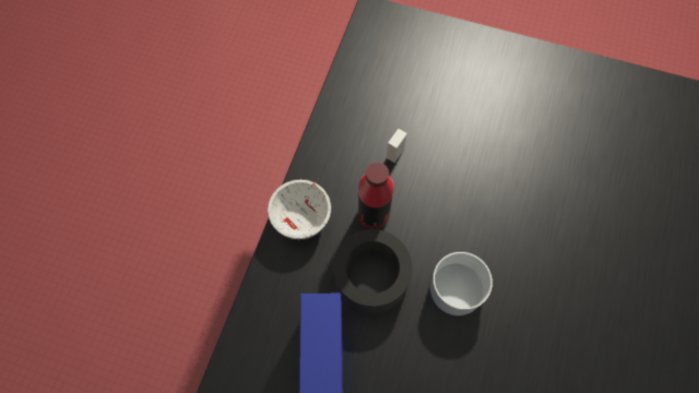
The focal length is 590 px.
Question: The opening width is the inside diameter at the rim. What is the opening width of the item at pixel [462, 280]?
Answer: 8 centimeters.

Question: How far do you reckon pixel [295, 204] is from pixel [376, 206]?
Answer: 16 centimeters.

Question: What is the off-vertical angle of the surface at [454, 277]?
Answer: 90°.

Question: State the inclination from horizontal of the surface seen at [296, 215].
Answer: 0°.

